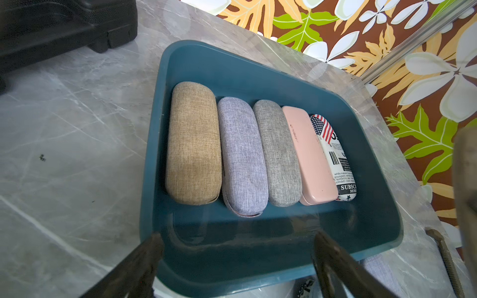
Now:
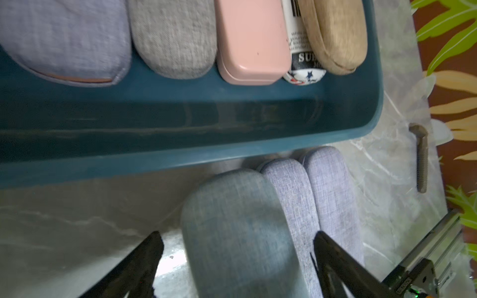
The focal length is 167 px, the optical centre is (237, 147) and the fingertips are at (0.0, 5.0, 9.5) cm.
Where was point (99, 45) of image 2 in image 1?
[263, 199]
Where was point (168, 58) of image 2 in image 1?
[284, 200]
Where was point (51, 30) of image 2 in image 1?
[251, 196]
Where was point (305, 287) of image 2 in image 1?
out of view
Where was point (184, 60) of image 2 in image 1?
[291, 200]
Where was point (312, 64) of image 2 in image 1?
[349, 191]
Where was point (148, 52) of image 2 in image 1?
[276, 197]
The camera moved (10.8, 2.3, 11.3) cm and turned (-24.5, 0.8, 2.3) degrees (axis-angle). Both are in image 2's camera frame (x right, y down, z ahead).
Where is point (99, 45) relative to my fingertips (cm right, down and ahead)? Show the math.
Same point in image 1: (263, 199)
Lens distortion: small
Corrected for the turn = (263, 199) rotated by (24.5, -0.8, -2.3) degrees = (260, 125)
Parallax in x = 260 - 99 = 161 px
Pixels from centre = 260 - 237 = 23 px
Depth = (focal length * move right - pixels from centre * move ahead) / parallax = (167 * 10.8 - 23 * 11.3) / 161 = (1803.6 - 259.9) / 161 = 1543.7 / 161 = 9.6 cm
Right of the camera ≈ -7.9 cm
Down from the camera ≈ -5.5 cm
From the fingertips = (right, down, depth) - fingertips = (-7.9, -5.5, 9.6) - (0.0, 5.0, 9.5) = (-7.9, -10.5, 0.1) cm
Between the fingers? no
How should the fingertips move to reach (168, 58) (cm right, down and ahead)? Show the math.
Same point in image 1: (284, 200)
Lens distortion: small
Corrected for the turn = (284, 200) rotated by (24.5, -0.8, -2.3) degrees = (280, 125)
Parallax in x = 280 - 168 = 112 px
Pixels from centre = 280 - 237 = 43 px
Depth = (focal length * move right - pixels from centre * move ahead) / parallax = (167 * 10.8 - 43 * 11.3) / 112 = (1803.6 - 485.9) / 112 = 1317.7 / 112 = 11.8 cm
Right of the camera ≈ -4.8 cm
Down from the camera ≈ -5.8 cm
From the fingertips = (right, down, depth) - fingertips = (-4.8, -5.8, 11.8) - (0.0, 5.0, 9.5) = (-4.8, -10.8, 2.3) cm
Between the fingers? no
